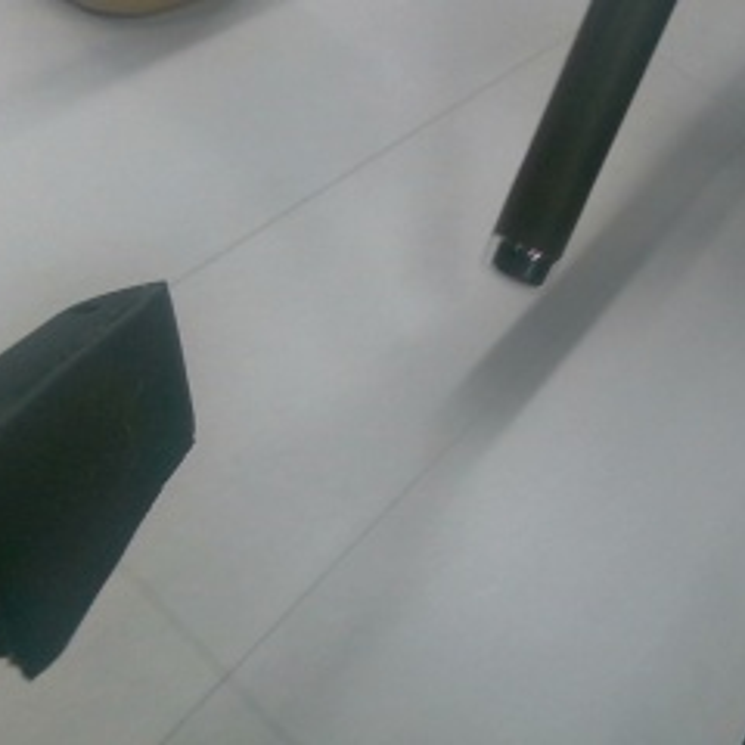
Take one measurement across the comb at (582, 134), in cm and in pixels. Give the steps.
Physical size ≈ 1.7 cm
Opposite edges: (545, 118), (610, 147)
Size in pixels = sqrt((610 - 545)^2 + (147 - 118)^2) = 71 px
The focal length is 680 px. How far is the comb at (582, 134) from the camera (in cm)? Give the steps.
Distance = focal length * physical size / size in pixels = 680 * 1.7 / 71 = 16.3 cm
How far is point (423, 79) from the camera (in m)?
0.270
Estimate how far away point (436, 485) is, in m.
0.189
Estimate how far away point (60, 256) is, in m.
0.195
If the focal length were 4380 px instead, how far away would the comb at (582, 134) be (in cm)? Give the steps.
Distance = focal length * physical size / size in pixels = 4380 * 1.7 / 71 = 104.9 cm
